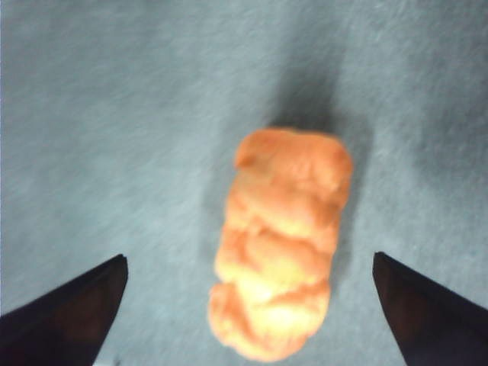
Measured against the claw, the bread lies right.
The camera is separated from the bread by 6.2 inches.
